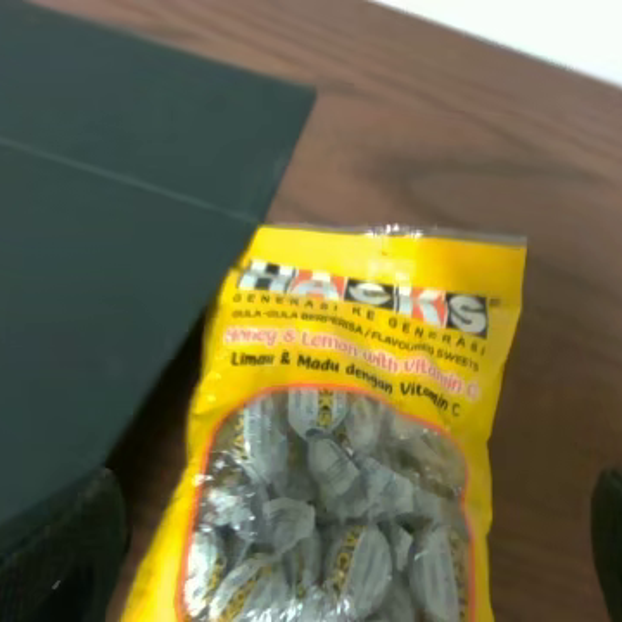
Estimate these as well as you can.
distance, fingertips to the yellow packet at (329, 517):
6.6 cm.
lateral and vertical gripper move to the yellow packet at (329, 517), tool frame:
Left by 0.6 cm; down by 4.7 cm.
